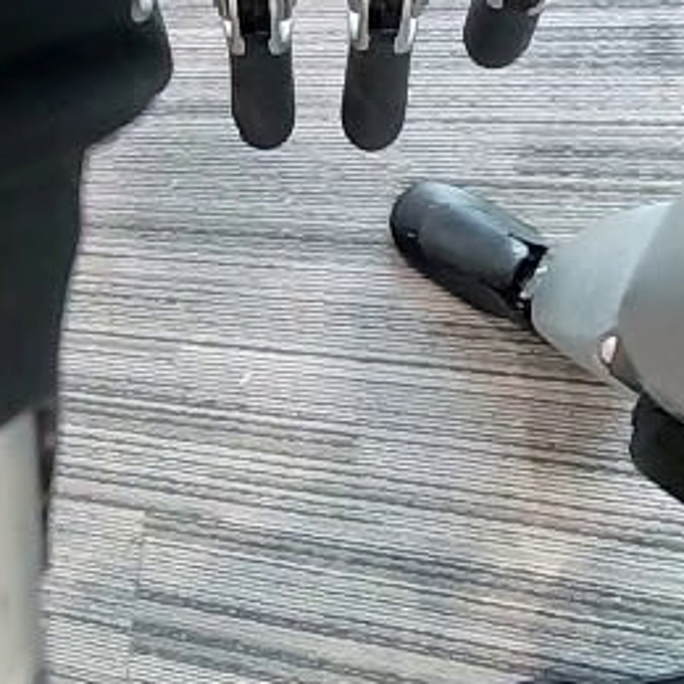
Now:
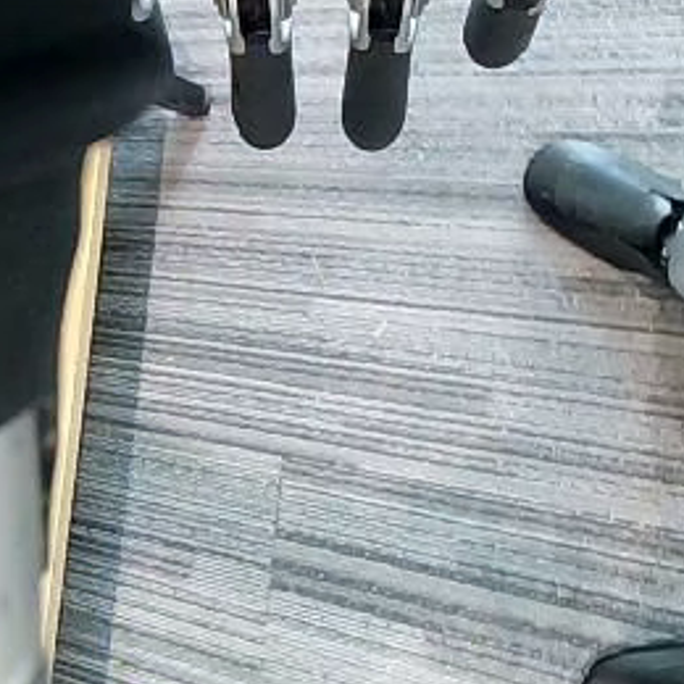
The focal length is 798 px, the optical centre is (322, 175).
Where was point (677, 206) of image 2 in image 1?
[534, 250]
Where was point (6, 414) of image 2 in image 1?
on the gripper
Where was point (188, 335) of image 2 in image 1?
hidden
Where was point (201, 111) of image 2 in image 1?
hidden
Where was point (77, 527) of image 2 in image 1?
out of view
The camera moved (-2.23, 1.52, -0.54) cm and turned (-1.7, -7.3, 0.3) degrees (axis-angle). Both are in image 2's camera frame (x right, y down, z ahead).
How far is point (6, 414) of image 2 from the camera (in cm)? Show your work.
In image 1: it moves with the camera, so can't triangulate
Depth ~ 6.0 cm
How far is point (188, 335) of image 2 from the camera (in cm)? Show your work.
In image 1: hidden, so can't triangulate
Depth ~ 67.8 cm
